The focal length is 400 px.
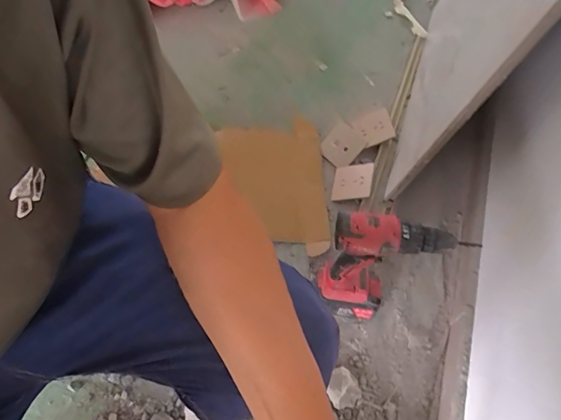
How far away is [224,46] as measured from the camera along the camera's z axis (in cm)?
114.5

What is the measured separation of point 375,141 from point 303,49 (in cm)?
42.6

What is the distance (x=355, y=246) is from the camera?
55.1cm

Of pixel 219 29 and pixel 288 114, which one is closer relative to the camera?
pixel 288 114

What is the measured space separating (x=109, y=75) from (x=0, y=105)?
0.215 feet

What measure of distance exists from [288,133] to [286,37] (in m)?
0.38

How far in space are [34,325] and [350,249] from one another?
0.38 meters

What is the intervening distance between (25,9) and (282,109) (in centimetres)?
83.5

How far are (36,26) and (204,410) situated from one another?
13.38 inches

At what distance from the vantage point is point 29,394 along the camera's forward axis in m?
0.39

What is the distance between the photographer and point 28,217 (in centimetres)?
25.6

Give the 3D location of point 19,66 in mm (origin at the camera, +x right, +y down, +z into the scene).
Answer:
(-137, -75, 208)

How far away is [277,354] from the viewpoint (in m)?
0.29

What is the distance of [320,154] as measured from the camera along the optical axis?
921 millimetres

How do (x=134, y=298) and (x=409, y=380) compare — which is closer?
(x=134, y=298)

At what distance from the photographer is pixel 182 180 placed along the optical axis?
0.32m

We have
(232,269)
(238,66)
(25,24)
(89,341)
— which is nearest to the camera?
(25,24)

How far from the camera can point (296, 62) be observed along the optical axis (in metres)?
1.11

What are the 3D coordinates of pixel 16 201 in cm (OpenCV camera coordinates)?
(-16.0, -0.5, 24.1)

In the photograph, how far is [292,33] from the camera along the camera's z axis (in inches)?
46.47

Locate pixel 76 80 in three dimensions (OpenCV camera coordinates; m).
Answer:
(-0.120, -0.076, 0.234)

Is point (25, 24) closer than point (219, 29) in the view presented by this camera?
Yes

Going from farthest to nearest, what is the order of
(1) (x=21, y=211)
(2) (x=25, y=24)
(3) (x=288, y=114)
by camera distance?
(3) (x=288, y=114)
(1) (x=21, y=211)
(2) (x=25, y=24)
